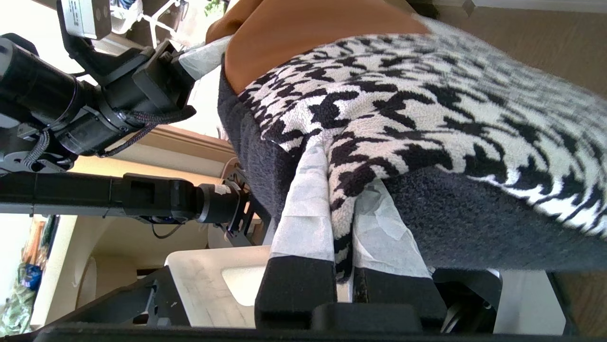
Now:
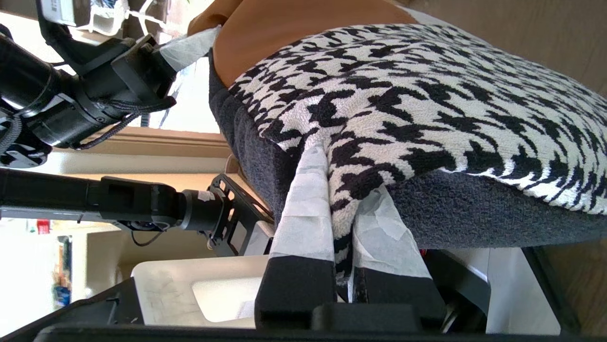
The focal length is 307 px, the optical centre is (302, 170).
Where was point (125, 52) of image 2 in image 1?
moved
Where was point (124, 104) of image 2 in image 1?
moved
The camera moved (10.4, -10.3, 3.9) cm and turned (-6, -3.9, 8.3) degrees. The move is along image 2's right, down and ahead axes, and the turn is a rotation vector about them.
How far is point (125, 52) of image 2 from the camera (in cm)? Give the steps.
Same point in image 1: it moved, so can't triangulate
Estimated depth: about 29.5 cm
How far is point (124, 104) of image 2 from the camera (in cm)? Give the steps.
Same point in image 1: it moved, so can't triangulate
Estimated depth: about 32.3 cm
